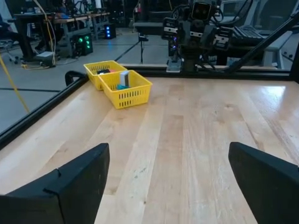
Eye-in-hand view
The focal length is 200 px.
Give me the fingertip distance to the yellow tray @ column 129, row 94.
0.414 m in a straight line.
